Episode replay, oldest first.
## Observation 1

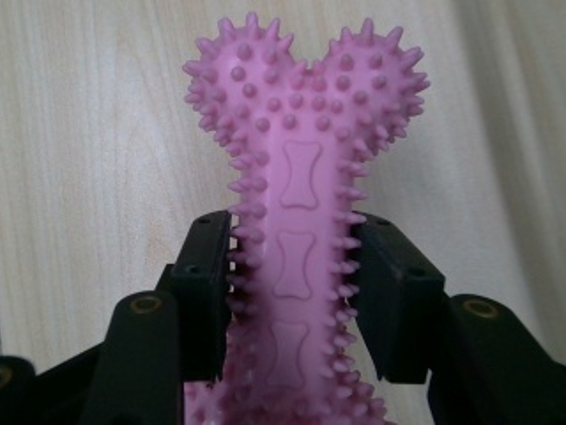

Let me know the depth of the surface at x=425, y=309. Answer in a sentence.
The picture puts the surface at x=425, y=309 at a depth of 7.1 centimeters.

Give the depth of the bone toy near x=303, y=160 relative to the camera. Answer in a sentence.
From the lens, the bone toy near x=303, y=160 is about 7.9 centimeters away.

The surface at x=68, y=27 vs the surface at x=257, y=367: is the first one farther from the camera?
Yes.

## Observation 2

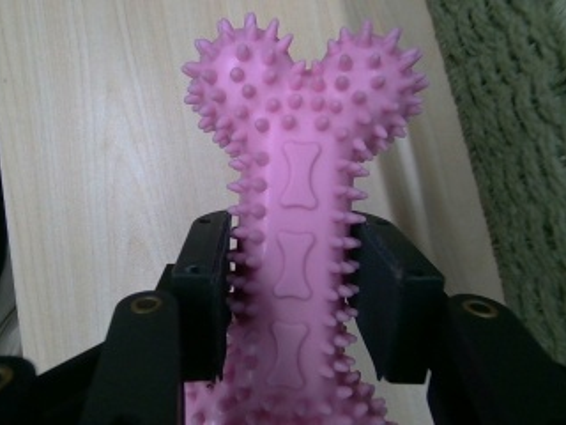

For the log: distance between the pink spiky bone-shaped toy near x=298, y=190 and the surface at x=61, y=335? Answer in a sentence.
The 3D distance between the pink spiky bone-shaped toy near x=298, y=190 and the surface at x=61, y=335 comes to 17.5 centimeters.

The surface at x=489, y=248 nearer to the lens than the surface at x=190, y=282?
No.

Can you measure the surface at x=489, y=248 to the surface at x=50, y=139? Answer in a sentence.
distance from the surface at x=489, y=248 to the surface at x=50, y=139 is roughly 23.5 centimeters

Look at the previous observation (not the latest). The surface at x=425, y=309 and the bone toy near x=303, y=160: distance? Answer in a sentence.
Measured point to point, the surface at x=425, y=309 and the bone toy near x=303, y=160 are 3.6 centimeters apart.

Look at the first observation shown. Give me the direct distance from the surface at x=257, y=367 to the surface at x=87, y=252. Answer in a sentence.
The real-world distance between the surface at x=257, y=367 and the surface at x=87, y=252 is approximately 10.2 centimeters.

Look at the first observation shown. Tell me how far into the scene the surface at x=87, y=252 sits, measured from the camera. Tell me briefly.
The surface at x=87, y=252 is at a depth of 14.7 centimeters.

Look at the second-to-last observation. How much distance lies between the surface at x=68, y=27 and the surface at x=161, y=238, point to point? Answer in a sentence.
Going straight from the surface at x=68, y=27 to the surface at x=161, y=238 covers 9.8 centimeters.

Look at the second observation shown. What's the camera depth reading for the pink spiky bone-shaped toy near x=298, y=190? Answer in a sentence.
The pink spiky bone-shaped toy near x=298, y=190 is at a depth of 8.0 centimeters.

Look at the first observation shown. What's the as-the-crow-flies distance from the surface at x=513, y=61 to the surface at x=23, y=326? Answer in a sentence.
The distance of the surface at x=513, y=61 from the surface at x=23, y=326 is about 21.8 centimeters.

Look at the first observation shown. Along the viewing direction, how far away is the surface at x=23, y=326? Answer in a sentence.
From where the picture was taken, the surface at x=23, y=326 is about 14.5 centimeters away.

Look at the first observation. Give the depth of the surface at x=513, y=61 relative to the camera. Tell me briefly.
The depth at the surface at x=513, y=61 is 15.3 centimeters.

